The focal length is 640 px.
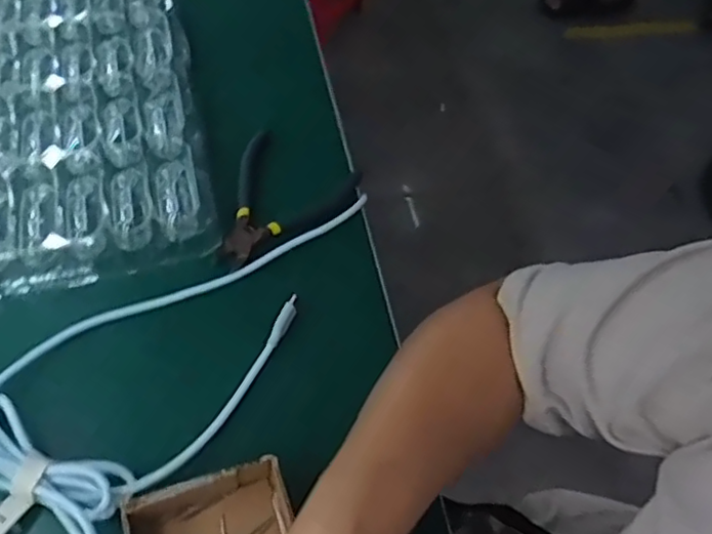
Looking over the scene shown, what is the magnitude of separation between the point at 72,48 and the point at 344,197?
270 mm

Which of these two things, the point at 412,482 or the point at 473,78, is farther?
the point at 473,78

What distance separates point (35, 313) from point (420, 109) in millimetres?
1381

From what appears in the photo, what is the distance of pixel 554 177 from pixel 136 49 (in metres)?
1.355

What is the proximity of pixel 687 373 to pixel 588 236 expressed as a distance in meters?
1.528

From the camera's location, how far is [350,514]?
0.268 metres

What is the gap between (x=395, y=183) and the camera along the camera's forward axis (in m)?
1.777

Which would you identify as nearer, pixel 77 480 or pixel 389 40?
pixel 77 480

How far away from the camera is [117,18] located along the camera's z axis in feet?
1.675

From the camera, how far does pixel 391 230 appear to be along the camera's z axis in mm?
1811

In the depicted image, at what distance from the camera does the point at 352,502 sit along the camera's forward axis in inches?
10.70

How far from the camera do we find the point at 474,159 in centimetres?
169.7

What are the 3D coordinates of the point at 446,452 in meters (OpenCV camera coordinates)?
(0.041, 0.086, 0.318)

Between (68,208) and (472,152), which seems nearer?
(68,208)

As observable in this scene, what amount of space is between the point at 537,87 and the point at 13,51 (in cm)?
152.0

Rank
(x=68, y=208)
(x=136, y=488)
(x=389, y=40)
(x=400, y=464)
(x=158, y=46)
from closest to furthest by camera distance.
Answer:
(x=400, y=464)
(x=136, y=488)
(x=68, y=208)
(x=158, y=46)
(x=389, y=40)

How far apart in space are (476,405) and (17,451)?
0.238 metres

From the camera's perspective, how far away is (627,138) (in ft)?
5.271

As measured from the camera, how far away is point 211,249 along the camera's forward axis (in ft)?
1.370

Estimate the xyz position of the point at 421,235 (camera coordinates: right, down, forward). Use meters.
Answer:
(0.174, -0.094, 1.800)

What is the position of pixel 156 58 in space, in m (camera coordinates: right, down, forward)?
(-0.166, -0.173, 0.502)

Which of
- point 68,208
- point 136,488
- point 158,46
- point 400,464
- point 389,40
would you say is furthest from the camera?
point 389,40

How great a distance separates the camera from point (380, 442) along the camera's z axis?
11.69 inches
